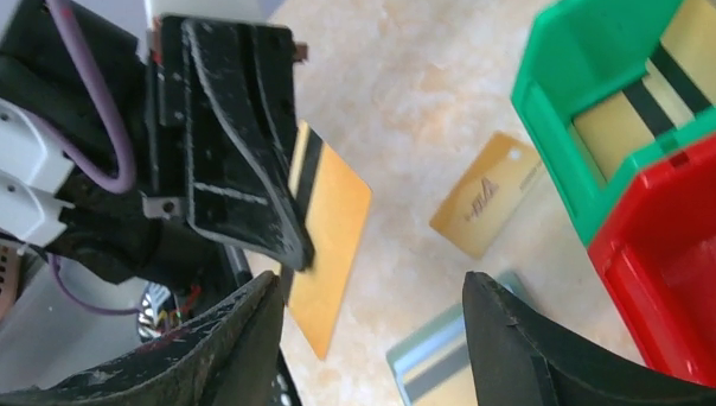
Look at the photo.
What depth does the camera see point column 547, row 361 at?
81 millimeters

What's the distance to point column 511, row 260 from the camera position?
322 millimeters

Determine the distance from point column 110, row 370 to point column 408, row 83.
406 millimeters

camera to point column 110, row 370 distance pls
82 millimeters

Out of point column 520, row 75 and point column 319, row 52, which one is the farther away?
point column 319, row 52

